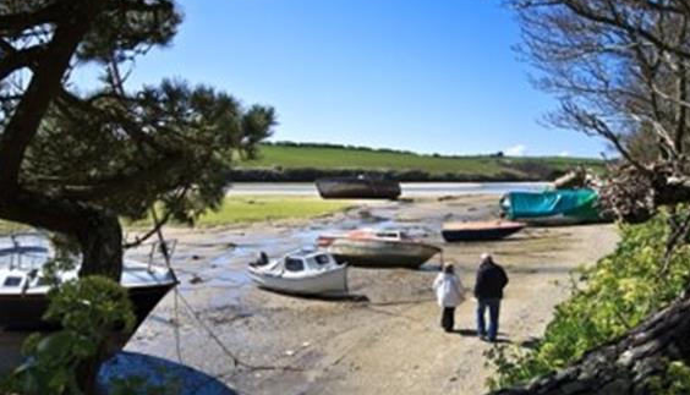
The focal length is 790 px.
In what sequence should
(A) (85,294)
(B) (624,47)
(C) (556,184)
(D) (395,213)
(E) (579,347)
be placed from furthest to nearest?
(D) (395,213) → (B) (624,47) → (E) (579,347) → (C) (556,184) → (A) (85,294)

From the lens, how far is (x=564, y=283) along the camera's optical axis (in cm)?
2605

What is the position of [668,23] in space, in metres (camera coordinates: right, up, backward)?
(4.17, 2.24, -10.21)

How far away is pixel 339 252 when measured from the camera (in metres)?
33.1

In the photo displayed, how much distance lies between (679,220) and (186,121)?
153 inches

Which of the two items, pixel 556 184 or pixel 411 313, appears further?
pixel 411 313

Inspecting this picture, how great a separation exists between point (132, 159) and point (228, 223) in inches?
1894

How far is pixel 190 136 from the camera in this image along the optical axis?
6.68 metres

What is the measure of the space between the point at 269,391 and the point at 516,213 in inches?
1562

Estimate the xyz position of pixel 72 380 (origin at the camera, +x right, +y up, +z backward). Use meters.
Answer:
(-0.56, -0.38, -1.63)

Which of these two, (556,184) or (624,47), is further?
(624,47)

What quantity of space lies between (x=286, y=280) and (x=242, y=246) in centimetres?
1610

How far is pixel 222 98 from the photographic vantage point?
6602 millimetres

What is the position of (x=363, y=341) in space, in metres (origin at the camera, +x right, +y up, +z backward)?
(0.47, -3.57, -19.50)

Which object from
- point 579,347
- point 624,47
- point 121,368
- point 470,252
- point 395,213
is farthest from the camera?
point 395,213

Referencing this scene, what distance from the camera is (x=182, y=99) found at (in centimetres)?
647

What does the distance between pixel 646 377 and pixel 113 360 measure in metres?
16.1

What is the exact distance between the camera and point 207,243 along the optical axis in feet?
141

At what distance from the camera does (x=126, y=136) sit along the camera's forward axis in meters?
6.73

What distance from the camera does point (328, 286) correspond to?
25.7 m

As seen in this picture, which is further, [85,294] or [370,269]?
[370,269]

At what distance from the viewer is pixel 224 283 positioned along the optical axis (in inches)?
1171

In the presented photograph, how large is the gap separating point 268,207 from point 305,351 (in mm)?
50660
